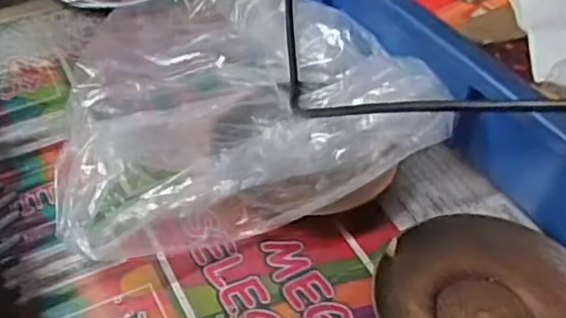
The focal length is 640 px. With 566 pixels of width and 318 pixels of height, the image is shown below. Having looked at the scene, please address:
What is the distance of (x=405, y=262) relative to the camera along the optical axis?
360 millimetres

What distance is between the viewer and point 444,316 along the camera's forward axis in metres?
0.342

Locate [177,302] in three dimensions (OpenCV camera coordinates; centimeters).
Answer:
(-5.9, 8.0, 34.3)

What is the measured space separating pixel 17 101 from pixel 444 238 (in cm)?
30.5

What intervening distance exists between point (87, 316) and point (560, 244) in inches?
10.37

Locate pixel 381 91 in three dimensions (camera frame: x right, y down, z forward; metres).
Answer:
(0.053, -0.037, 0.378)

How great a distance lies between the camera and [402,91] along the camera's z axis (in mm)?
374

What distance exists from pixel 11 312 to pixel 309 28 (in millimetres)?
285

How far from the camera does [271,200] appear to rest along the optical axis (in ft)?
1.220

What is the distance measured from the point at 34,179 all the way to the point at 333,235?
0.637 ft

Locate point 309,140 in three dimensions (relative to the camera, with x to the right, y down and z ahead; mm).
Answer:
(14, -10, 391)

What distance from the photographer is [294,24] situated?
18.89 inches

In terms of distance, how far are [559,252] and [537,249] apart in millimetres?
10

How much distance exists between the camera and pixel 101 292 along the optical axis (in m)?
0.343

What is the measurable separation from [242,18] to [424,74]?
0.592 ft

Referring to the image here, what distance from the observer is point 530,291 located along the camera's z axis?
355 mm

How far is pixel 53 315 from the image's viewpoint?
32.9 centimetres

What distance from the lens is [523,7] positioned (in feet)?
1.706
